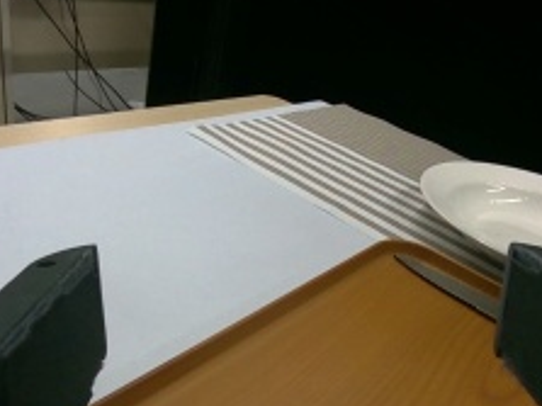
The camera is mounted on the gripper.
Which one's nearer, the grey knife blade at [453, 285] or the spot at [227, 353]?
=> The spot at [227, 353] is nearer.
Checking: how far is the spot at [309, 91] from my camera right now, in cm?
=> 113.1 cm, roughly.
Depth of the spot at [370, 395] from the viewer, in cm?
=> Around 27.3 cm.
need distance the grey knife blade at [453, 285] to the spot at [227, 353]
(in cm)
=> roughly 19.0 cm
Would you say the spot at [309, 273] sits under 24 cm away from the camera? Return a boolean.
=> False
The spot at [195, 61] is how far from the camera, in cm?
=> That's 131.2 cm.
